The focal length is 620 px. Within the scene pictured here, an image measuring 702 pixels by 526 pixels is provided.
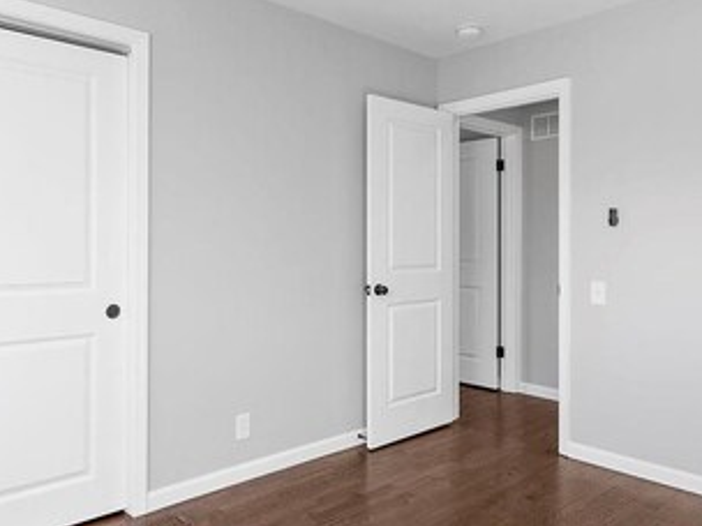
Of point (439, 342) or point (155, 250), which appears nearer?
point (155, 250)

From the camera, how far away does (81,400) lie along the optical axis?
2.72 m

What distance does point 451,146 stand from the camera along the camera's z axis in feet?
13.7

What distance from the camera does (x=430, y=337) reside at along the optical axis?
4.08 metres

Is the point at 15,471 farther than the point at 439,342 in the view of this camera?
No

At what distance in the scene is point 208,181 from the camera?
119 inches

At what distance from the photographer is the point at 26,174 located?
2.49 metres

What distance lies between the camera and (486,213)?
5.25 meters

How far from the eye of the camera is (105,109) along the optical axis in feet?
8.91

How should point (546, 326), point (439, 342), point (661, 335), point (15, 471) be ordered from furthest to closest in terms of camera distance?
point (546, 326)
point (439, 342)
point (661, 335)
point (15, 471)

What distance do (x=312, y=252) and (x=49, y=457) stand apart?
5.41 feet

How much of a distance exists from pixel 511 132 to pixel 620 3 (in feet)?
5.91

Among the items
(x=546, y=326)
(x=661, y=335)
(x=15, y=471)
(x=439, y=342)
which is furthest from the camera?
(x=546, y=326)

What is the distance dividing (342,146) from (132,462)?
80.2 inches

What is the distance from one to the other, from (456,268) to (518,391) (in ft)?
5.12

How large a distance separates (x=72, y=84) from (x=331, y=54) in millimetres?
1526

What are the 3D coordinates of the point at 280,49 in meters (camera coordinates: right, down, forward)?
(-0.38, -1.17, 3.33)

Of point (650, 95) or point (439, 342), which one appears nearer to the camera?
point (650, 95)

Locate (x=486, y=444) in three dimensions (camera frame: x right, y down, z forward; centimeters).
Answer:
(83, 111, 388)

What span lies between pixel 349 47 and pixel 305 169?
84cm

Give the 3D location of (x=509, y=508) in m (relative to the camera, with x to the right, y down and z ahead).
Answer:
(0.74, 1.14, 2.94)

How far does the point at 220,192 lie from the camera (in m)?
3.09

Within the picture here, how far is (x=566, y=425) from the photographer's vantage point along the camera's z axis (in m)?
3.63
